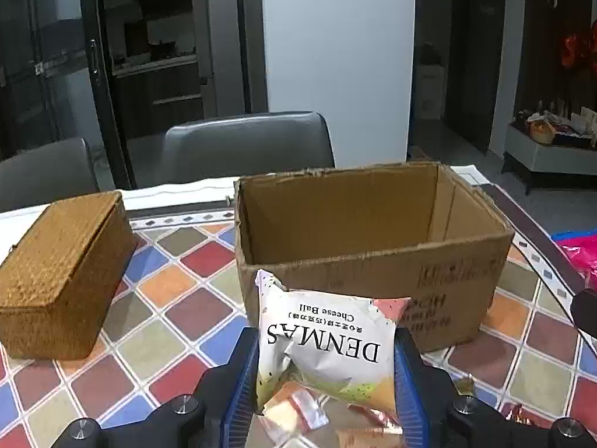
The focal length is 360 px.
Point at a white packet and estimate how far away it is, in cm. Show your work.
Pixel: (330, 343)
Edge pixels: (259, 339), (393, 343)
Span in pixels = √((393 - 259)² + (343 - 339)²) = 134 px
Physical span ≈ 4.0 cm
Depth = focal length · physical span / span in pixels = 360 · 4.0 / 134 = 10.7 cm
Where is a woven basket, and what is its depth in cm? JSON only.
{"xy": [45, 301], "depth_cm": 29.0}
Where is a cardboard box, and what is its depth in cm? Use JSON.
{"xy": [401, 230], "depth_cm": 43.3}
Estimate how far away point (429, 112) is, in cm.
341.2
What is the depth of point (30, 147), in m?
1.343
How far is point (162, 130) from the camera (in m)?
3.128
